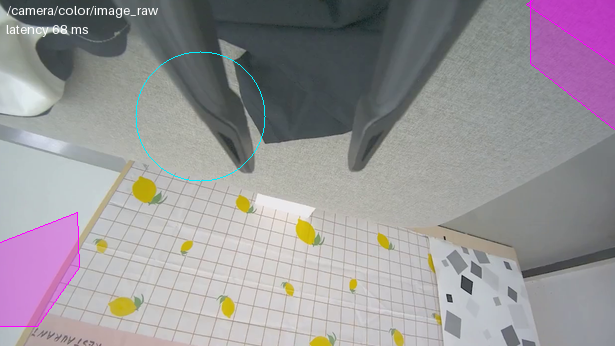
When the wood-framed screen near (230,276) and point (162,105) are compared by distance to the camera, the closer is point (162,105).
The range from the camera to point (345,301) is 85.5 cm.
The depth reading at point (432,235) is 113.5 cm.
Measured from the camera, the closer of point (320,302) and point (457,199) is point (457,199).
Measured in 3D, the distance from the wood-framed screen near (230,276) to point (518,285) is 133.3 cm.
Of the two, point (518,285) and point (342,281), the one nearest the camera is point (342,281).
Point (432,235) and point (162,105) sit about 120.8 cm from each other.
